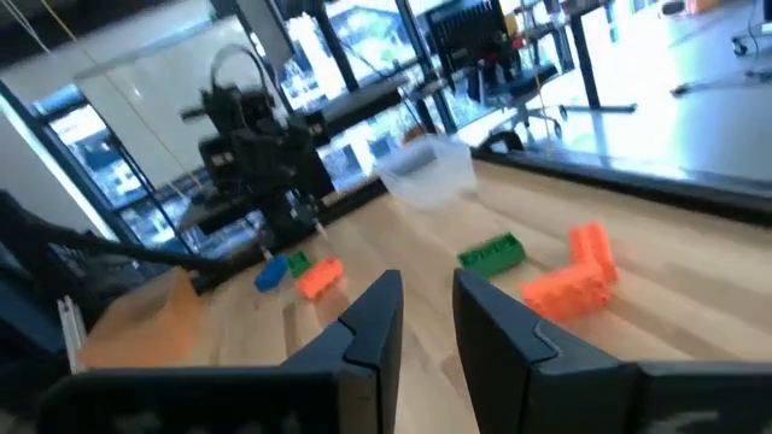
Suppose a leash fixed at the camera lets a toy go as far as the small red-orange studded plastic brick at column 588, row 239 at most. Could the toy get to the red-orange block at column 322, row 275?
No.

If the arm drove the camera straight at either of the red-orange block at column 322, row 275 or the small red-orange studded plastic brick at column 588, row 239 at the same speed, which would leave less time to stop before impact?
The small red-orange studded plastic brick.

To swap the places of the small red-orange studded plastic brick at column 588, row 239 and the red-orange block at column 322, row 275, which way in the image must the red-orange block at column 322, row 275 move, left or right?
Right.

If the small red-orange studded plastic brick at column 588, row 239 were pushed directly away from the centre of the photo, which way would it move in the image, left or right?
Right.

